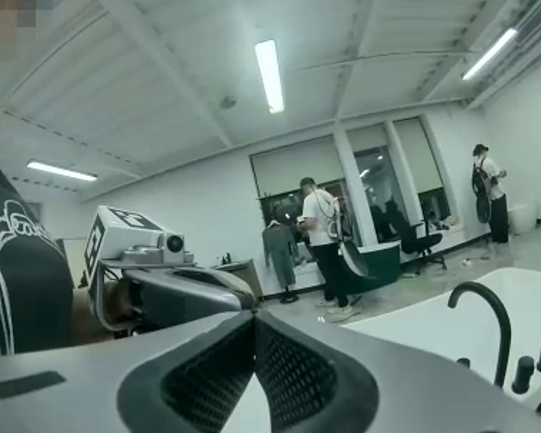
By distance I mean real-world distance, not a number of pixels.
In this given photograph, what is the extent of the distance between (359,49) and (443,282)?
8.922 ft

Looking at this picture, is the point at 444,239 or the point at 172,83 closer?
the point at 172,83

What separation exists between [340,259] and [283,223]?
1.33 metres

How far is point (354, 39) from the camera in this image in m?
1.71

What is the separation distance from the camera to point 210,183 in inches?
140.17

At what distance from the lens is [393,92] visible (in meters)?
2.80

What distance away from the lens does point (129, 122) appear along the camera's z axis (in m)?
2.20

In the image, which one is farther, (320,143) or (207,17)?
(320,143)

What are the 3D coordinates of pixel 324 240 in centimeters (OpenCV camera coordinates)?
(55.2, 24.9, 217.0)

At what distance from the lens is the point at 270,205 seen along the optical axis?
3497 mm

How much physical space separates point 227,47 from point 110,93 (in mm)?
1249

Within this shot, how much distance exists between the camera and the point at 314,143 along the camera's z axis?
11.435 ft

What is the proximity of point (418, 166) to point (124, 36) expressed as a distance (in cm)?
425.4

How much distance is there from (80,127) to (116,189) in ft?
6.44

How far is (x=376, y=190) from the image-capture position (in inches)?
133.75

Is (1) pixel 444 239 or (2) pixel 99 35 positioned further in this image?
(1) pixel 444 239

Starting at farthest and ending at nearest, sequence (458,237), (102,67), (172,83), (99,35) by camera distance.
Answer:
(458,237) > (172,83) > (102,67) > (99,35)

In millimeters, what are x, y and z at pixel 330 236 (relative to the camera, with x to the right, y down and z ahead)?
(601, 202, 2133)

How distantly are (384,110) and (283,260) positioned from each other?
303.1 cm

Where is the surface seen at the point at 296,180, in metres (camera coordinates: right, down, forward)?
(0.423, -0.582, 3.498)

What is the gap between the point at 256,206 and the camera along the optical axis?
137.49 inches

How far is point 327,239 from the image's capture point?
215.8 cm

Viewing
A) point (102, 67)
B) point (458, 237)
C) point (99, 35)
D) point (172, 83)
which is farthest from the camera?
point (458, 237)
